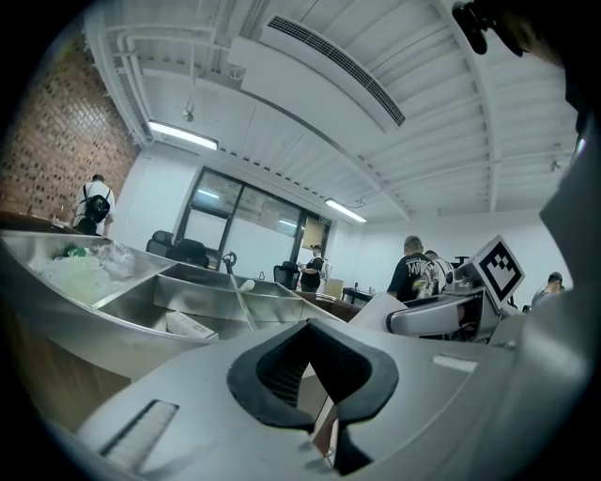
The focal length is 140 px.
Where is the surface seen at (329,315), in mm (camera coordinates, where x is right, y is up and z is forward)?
(70, -194, 341)

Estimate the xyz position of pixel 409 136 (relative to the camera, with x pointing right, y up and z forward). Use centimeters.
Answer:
(128.9, 124.9, 122.5)

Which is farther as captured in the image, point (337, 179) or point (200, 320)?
point (337, 179)

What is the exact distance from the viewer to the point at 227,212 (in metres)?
2.75

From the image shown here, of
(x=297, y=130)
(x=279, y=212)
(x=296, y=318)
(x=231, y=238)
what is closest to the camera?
(x=296, y=318)

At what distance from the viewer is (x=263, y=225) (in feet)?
10.25

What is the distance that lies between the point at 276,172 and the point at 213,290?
293.6cm

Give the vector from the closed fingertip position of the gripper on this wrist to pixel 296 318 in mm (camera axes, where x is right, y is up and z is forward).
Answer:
(-27, -195, 312)

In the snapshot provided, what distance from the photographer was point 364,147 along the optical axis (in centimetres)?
131.2

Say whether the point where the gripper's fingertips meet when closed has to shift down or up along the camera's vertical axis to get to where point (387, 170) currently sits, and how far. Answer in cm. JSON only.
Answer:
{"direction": "up", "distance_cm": 116.9}

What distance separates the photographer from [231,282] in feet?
1.44

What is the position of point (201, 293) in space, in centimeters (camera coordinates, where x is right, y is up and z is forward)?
(-24.1, -12.7, 28.5)

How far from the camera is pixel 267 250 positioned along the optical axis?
3141 mm

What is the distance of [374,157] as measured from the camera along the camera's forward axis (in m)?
1.77

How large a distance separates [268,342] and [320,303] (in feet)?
2.30

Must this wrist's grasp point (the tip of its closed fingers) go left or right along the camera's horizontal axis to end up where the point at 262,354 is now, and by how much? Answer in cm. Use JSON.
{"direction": "left", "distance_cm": 3.3}

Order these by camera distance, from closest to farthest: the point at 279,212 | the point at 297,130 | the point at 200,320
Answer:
1. the point at 200,320
2. the point at 297,130
3. the point at 279,212

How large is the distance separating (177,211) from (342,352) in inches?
120.15

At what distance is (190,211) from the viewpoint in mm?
2401

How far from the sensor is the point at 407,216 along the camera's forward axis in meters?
2.74

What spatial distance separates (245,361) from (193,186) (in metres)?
3.37

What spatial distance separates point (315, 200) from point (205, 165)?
8.583 ft

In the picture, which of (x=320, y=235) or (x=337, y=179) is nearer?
(x=337, y=179)

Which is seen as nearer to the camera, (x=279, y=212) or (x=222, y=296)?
(x=222, y=296)

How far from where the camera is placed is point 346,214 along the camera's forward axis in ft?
12.23

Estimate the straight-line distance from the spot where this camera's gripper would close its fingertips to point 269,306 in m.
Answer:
0.31

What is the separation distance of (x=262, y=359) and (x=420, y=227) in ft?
12.03
